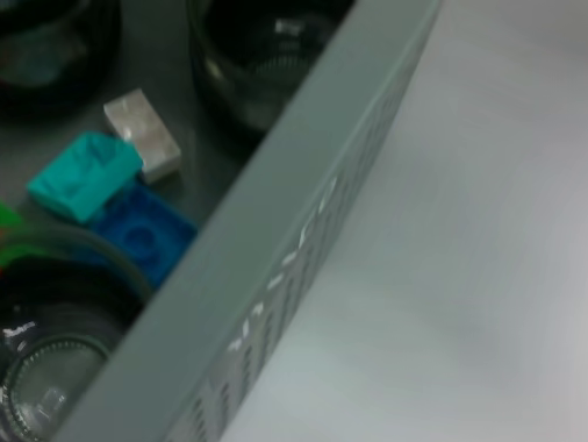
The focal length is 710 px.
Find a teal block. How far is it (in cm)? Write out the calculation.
Pixel: (99, 163)
Opposite edges: (50, 210), (121, 141)
Apparent size = sqrt((121 - 50)^2 + (210 - 141)^2) = 99 px
Actual size: about 3.5 cm
Depth = focal length * actual size / apparent size = 710 * 3.5 / 99 = 25.1 cm
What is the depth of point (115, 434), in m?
0.080
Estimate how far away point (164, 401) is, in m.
0.081
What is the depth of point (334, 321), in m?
0.251
